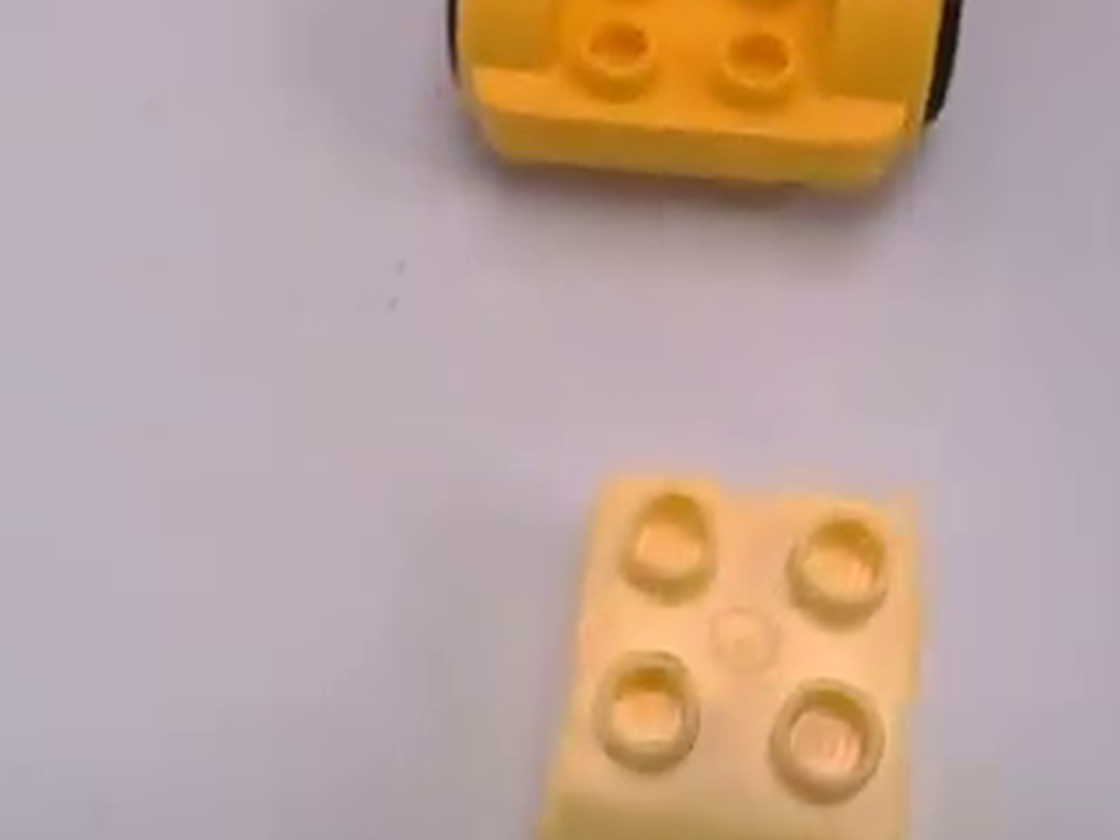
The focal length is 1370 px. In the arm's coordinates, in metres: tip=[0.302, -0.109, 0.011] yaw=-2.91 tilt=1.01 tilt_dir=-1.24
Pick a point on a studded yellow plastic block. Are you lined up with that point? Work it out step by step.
Studded yellow plastic block: at (726, 796)
Where the gripper would land, going straight down: (583, 834)
Offset right in the image ~ 0.012 m
Offset up in the image ~ 0.002 m
Image right, in the arm's axes = (cos(yaw), sin(yaw)) = (cos(-2.91), sin(-2.91)) = (-0.973, -0.230)
Image up, in the arm's axes = (-sin(yaw), cos(yaw)) = (0.230, -0.973)
Move = offset right * image right + offset up * image up = 0.012 * (-0.973, -0.230) + 0.002 * (0.230, -0.973) = (-0.011, -0.005) m
Goal = tip + move = (0.302, -0.109) + (-0.011, -0.005) = (0.291, -0.114) m
Length of the move = sqrt((-0.011)**2 + (-0.005)**2) = 0.012 m
Lined up (within 0.02 m)? 0.012 < 0.02, so yes
